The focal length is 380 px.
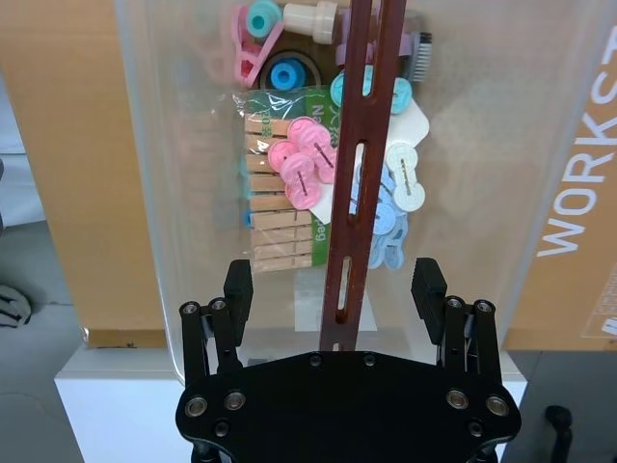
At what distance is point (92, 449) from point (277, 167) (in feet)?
1.38

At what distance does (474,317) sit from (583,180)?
275 mm

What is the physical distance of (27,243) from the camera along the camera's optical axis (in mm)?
940

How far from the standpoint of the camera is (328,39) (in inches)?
10.42

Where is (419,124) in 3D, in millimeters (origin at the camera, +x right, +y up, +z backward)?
(87, 83, -291)

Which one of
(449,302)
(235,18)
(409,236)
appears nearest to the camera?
(449,302)

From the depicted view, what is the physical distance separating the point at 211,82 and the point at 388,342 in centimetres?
23.0

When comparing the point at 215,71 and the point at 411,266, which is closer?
the point at 215,71

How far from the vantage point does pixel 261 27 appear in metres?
0.25

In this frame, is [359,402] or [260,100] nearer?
[359,402]

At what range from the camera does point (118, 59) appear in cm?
29.5

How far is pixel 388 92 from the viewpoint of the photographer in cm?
13.6

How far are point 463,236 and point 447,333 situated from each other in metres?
0.22

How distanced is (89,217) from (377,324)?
0.921 ft

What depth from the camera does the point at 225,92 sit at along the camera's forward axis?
0.922ft

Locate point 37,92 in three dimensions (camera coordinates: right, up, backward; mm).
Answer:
(-220, 114, -305)

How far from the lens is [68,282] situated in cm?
38.6

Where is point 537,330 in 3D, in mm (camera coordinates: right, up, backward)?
(256, -109, -416)

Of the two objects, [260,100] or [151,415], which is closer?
[260,100]

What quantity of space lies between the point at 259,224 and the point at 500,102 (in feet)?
0.71

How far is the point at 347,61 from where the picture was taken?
134mm

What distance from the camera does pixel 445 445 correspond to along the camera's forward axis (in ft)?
0.32

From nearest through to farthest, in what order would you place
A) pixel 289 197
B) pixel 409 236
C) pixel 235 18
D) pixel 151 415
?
1. pixel 235 18
2. pixel 289 197
3. pixel 409 236
4. pixel 151 415
